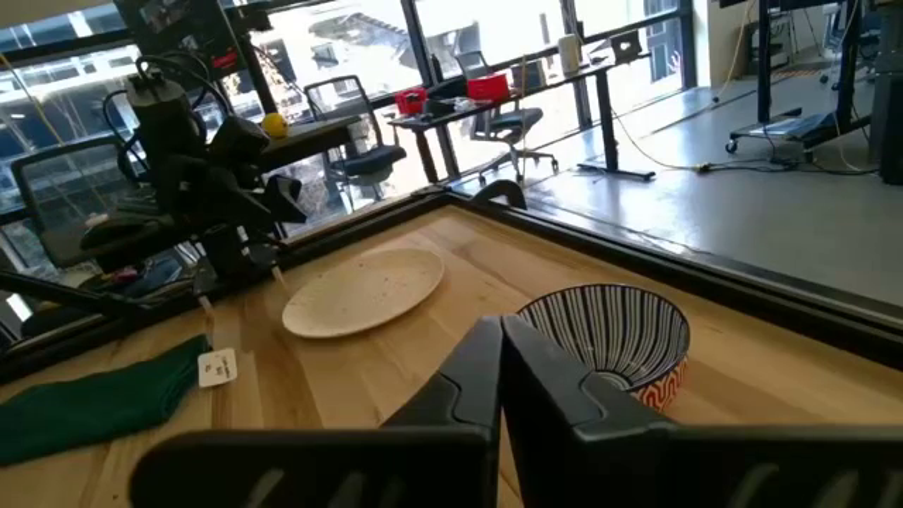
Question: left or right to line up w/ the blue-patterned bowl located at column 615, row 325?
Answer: Right, as far as I can tell.

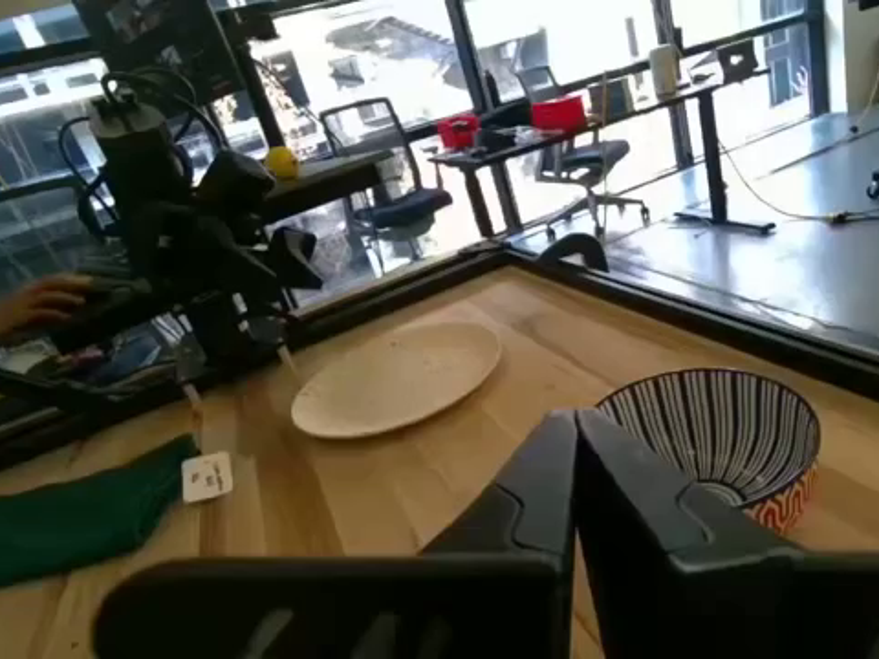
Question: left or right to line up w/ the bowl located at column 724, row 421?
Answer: Right, as far as I can tell.

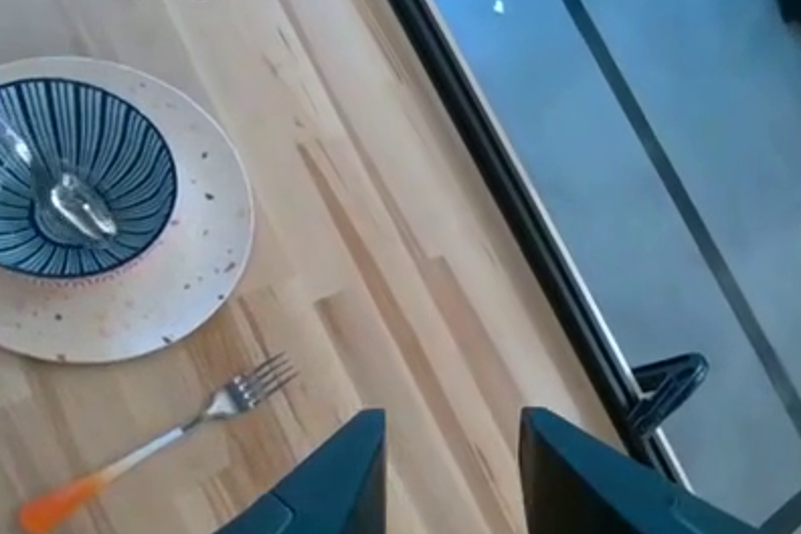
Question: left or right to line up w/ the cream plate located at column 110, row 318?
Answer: Left, as far as I can tell.

